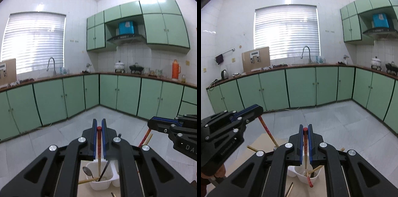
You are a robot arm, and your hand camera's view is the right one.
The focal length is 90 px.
- Is it the case that point (355, 53) lies farther from the camera than point (273, 49)?
- Yes.
- What's the depth of point (365, 75) in this frame, in metres? A rough figure will do. Answer in a sentence.
- I'd say 1.3 m.
- Determine whether point (277, 157) is positioned farther from the camera than point (249, 124).
- No.
